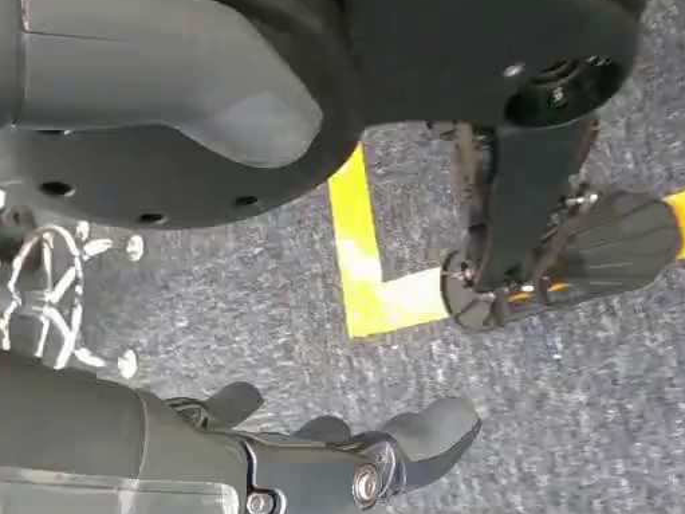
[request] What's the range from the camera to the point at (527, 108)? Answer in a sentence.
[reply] The estimated depth of the point at (527, 108) from the camera is 26.8 centimeters.
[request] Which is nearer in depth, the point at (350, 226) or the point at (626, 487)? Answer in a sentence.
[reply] Checking the point at (350, 226) against the point at (626, 487), the one with less depth is the point at (626, 487).
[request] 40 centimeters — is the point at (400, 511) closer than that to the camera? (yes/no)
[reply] no
